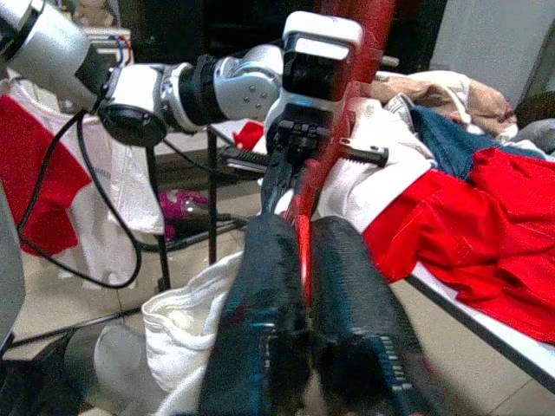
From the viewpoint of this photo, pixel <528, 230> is 0.400 metres away.
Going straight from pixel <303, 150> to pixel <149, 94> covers 0.178 metres.
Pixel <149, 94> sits 0.330 metres from the camera.
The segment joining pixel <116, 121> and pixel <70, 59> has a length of 0.062 metres.
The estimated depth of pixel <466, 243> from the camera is 0.407 metres.
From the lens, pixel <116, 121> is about 0.328 metres away.
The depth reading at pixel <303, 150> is 0.243 metres.
